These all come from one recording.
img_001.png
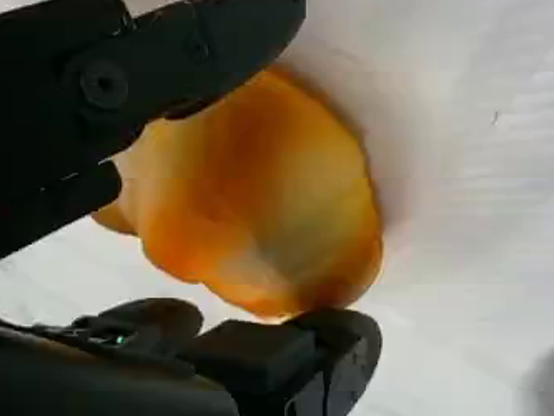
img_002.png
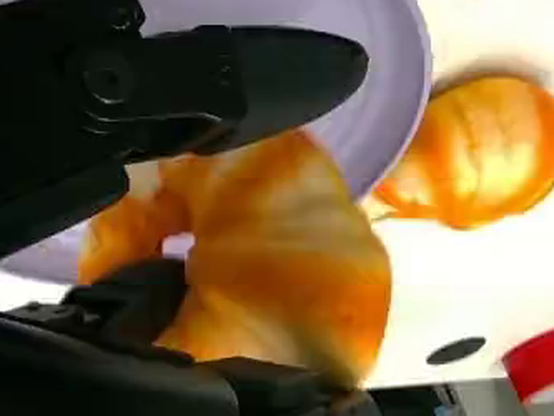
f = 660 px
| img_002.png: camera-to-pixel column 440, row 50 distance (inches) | 11 |
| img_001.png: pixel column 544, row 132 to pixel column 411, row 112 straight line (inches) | 1 |
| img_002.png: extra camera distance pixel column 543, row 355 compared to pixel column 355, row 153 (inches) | 13 |
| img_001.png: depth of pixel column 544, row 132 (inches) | 5 |
